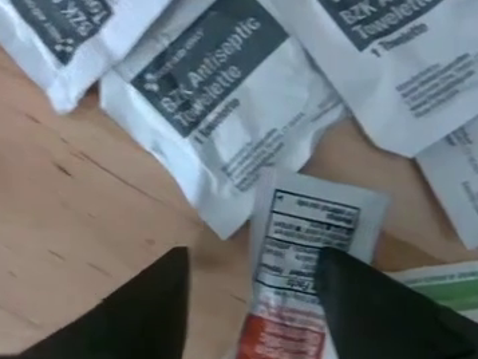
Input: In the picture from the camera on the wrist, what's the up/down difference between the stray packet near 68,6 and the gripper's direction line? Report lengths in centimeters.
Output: 6.1 cm up
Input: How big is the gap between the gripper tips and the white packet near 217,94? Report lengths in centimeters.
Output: 5.0 cm
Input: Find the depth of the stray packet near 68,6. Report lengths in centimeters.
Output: 8.1 cm
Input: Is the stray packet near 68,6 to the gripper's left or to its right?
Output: left
